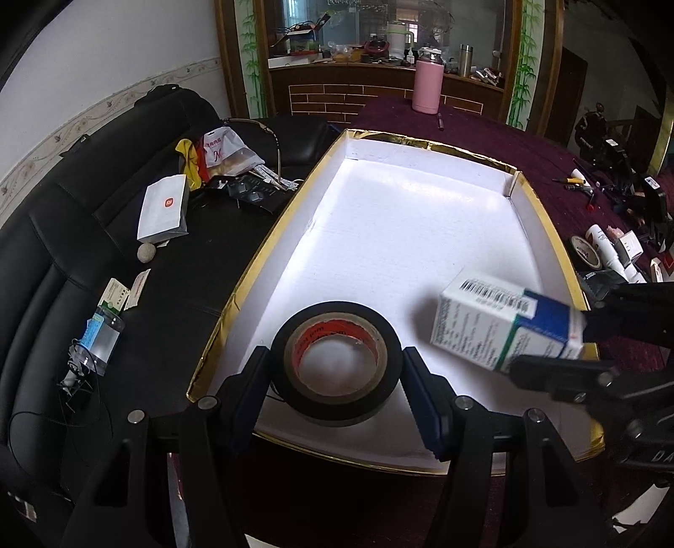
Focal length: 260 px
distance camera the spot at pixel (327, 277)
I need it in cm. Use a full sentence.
The camera is separated from the spot at pixel (327, 277) by 18.4 cm.
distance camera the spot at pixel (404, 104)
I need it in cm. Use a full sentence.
The camera is separated from the spot at pixel (404, 104) by 54.4 cm.
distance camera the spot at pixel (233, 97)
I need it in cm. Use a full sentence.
The camera is separated from the spot at pixel (233, 97) by 113.7 cm.
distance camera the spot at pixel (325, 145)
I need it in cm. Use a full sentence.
The camera is separated from the spot at pixel (325, 145) by 106.6 cm.
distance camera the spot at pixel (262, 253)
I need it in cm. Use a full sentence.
The camera is separated from the spot at pixel (262, 253) by 15.6 cm.
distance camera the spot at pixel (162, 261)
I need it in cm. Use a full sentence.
The camera is separated from the spot at pixel (162, 261) by 68.2 cm.
